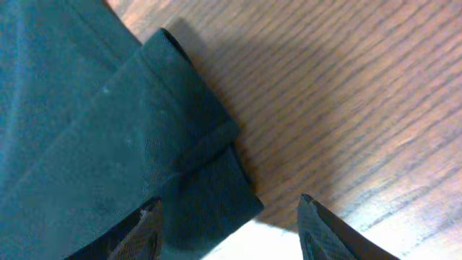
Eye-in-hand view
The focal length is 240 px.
whats the distance gripper tips -> the dark fabric at (119, 130)
In millimetres, please. Answer: 79 mm
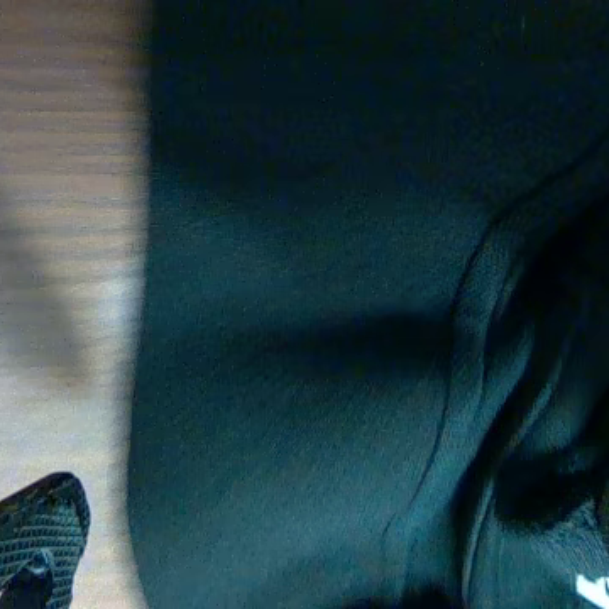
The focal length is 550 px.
whats the distance gripper tips -> the T-shirt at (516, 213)
In millimetres, please. Answer: 61 mm
